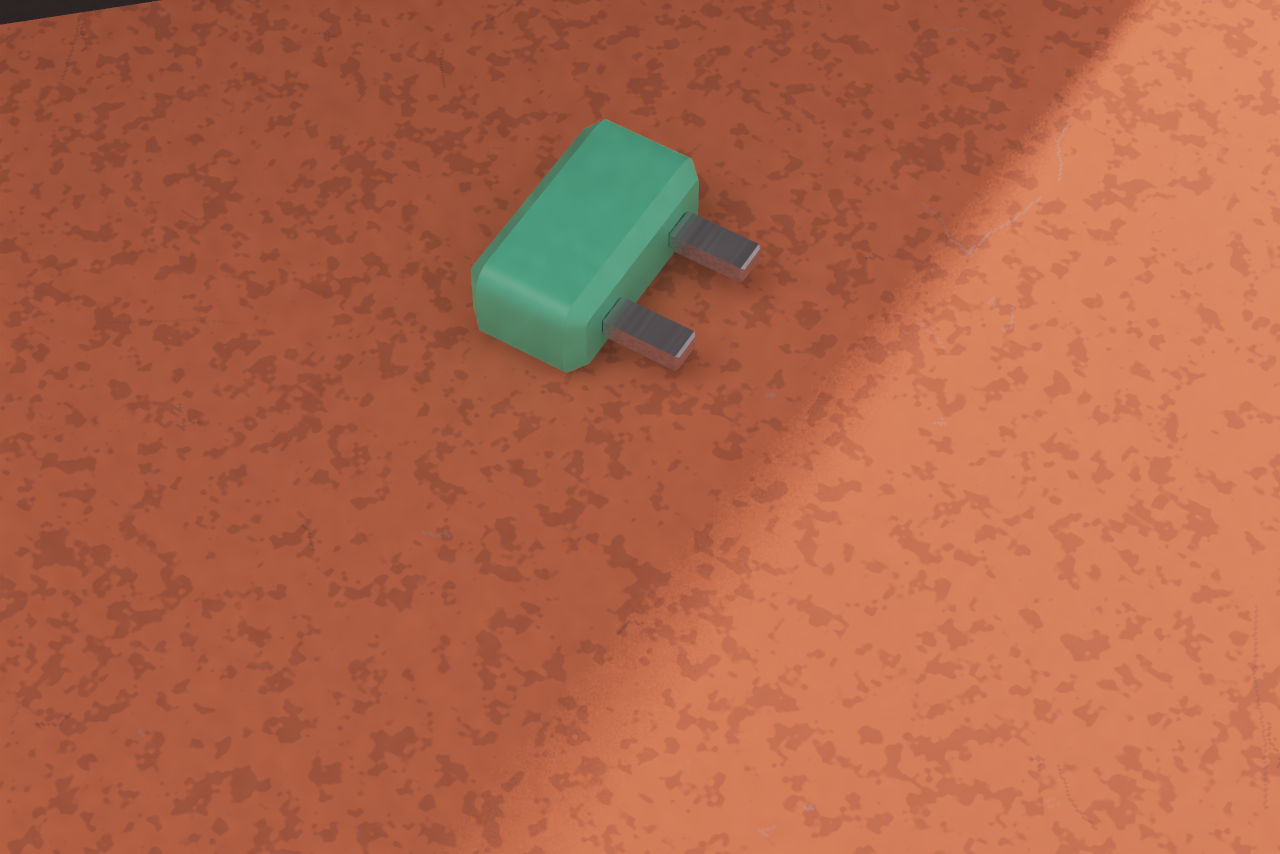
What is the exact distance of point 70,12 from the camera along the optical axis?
0.54m

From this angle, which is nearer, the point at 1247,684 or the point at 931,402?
the point at 1247,684

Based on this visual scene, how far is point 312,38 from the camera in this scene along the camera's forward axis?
0.54 m

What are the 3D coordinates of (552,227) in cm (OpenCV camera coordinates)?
(-1.5, -3.4, 49.2)

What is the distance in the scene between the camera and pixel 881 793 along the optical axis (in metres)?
0.45

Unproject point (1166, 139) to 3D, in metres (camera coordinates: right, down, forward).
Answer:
(0.096, -0.052, 0.527)

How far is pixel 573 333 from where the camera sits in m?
0.48

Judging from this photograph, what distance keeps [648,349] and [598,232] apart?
0.02 meters

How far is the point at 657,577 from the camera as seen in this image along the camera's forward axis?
472 mm

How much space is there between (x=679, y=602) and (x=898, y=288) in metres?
0.07

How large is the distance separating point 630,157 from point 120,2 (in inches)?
4.36

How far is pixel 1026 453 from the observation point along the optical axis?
1.597ft

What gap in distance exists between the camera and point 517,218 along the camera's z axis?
1.621 feet

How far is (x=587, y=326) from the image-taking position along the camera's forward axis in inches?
19.07

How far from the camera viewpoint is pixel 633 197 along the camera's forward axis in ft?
1.62

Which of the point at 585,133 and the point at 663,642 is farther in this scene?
the point at 585,133

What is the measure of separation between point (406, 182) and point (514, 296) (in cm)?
4.7

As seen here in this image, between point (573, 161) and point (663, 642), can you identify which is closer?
point (663, 642)

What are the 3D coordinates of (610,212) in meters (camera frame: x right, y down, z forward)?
(-0.005, -0.037, 0.493)

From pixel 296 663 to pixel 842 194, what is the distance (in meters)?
0.13
